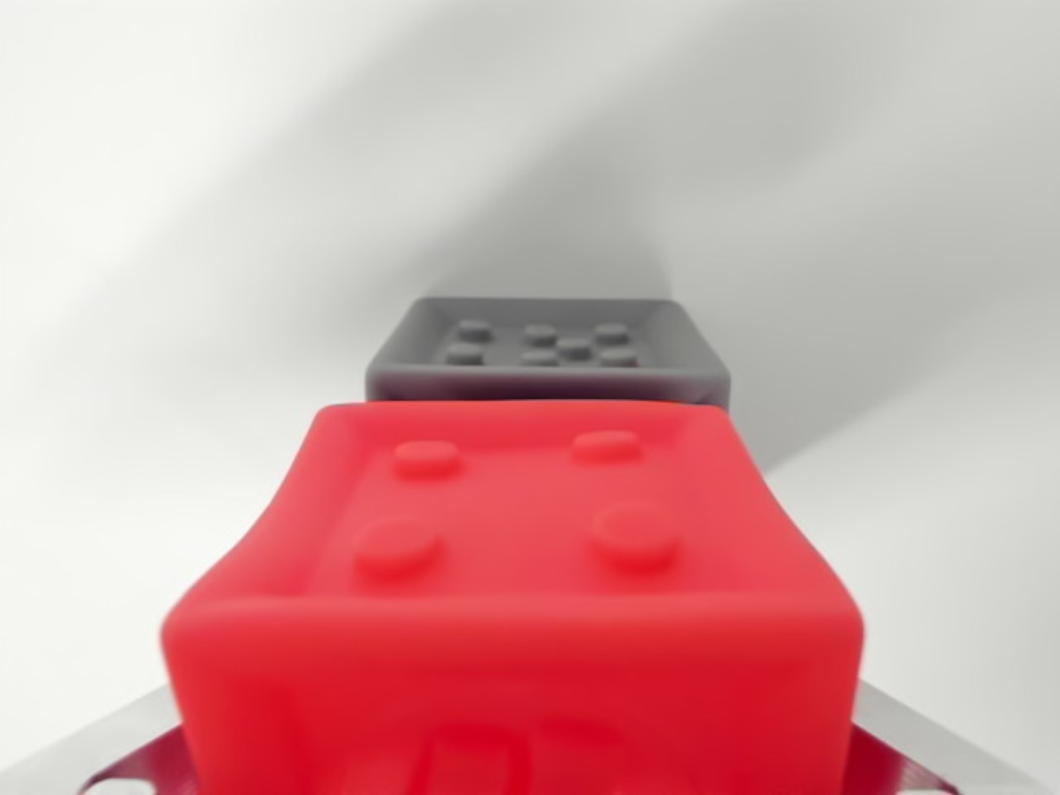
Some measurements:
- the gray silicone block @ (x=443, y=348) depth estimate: 0.141 m
